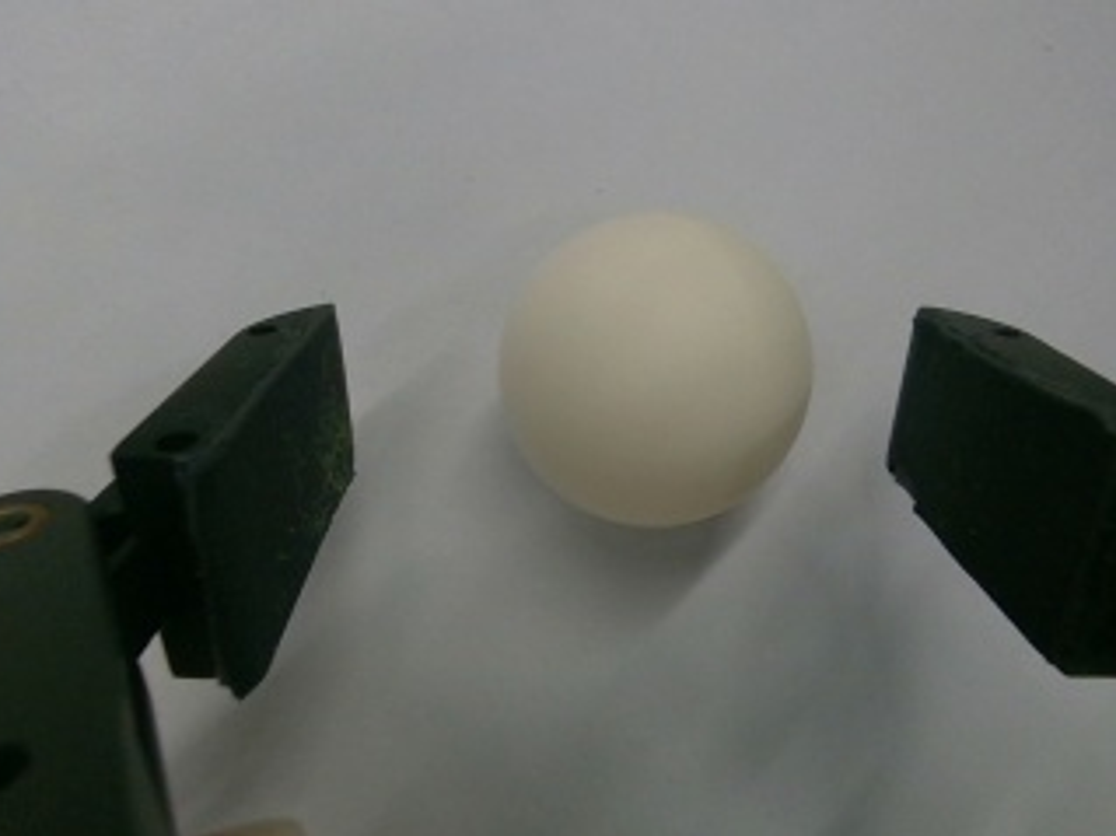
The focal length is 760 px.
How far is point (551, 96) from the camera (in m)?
0.137
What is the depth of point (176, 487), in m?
0.068
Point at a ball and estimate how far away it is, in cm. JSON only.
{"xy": [652, 369], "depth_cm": 8.2}
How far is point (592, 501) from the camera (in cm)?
9.3
